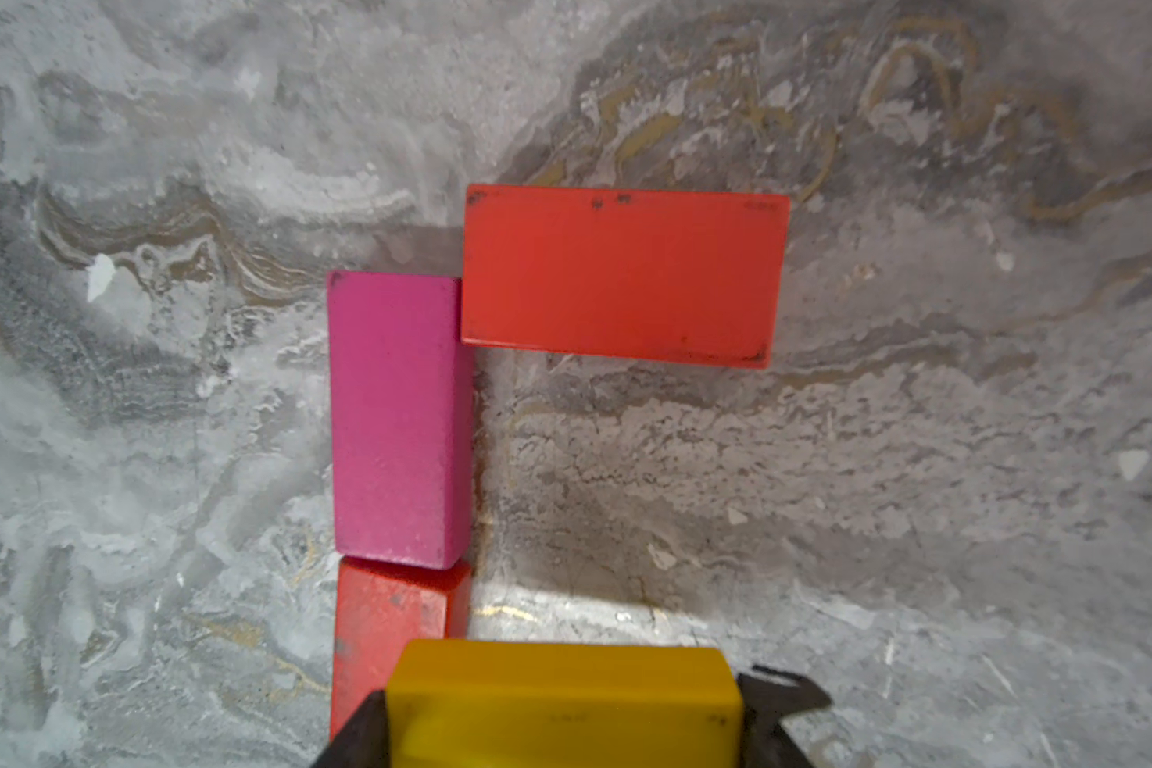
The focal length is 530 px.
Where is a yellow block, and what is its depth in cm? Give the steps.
Position in the image: (554, 747)
Edges: (390, 742), (737, 754)
Size in the image = √((737 - 390)² + (754 - 742)²) = 347 px
True size ≈ 5.5 cm
Distance from the camera = focal length · true size / size in the image = 530 · 5.5 / 347 = 8.4 cm
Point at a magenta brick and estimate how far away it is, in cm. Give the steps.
Position in the image: (402, 362)
Edges: (399, 274), (399, 562)
Size in the image = 562 - 274 = 288 px
True size ≈ 5.9 cm
Distance from the camera = focal length · true size / size in the image = 530 · 5.9 / 288 = 10.9 cm
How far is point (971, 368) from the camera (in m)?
0.11
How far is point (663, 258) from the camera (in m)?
0.10
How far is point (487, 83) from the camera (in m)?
0.11
